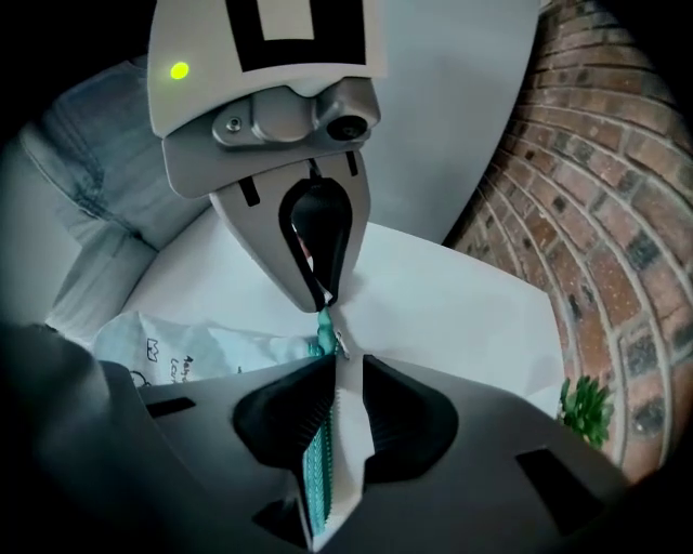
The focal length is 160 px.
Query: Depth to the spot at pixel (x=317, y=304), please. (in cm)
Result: 12.7 cm
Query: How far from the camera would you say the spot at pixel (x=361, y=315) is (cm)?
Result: 13.9 cm
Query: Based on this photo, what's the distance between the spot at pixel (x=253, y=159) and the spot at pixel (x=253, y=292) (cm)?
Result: 11.5 cm
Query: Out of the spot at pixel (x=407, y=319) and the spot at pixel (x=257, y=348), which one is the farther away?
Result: The spot at pixel (x=407, y=319)
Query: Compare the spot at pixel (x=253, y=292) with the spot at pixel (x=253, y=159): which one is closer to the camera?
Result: The spot at pixel (x=253, y=159)
